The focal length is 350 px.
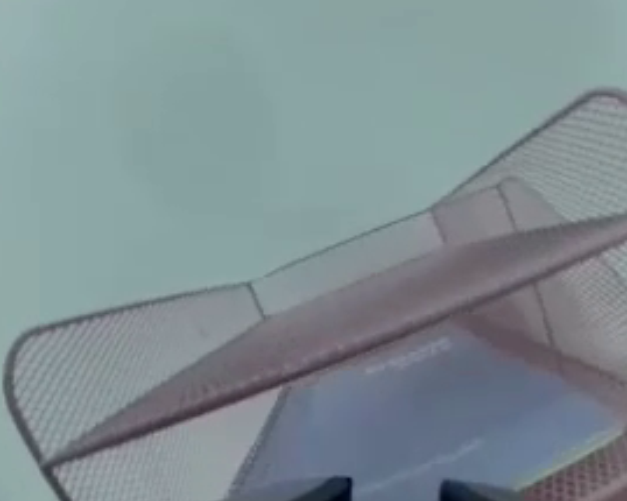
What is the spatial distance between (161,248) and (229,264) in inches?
3.96

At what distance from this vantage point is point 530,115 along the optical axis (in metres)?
0.429

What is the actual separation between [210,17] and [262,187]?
28.0cm

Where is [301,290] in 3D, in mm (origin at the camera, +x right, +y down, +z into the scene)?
(-14, 43, 396)

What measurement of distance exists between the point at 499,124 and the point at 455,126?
6.4cm

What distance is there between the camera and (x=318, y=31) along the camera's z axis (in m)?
0.478

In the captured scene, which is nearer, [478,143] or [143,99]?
[478,143]

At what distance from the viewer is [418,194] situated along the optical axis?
0.441 m

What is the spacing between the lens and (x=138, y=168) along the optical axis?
1.640 ft

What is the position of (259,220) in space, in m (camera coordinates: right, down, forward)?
(-0.069, -0.039, 0.470)

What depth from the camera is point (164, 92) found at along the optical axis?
0.502m

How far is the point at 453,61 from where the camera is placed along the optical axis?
450mm

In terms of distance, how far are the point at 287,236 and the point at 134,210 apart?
0.736 feet

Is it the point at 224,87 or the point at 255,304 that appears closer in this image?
the point at 255,304

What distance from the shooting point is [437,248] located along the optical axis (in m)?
0.367

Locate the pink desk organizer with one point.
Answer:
(134, 357)

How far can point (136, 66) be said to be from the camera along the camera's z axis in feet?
1.682
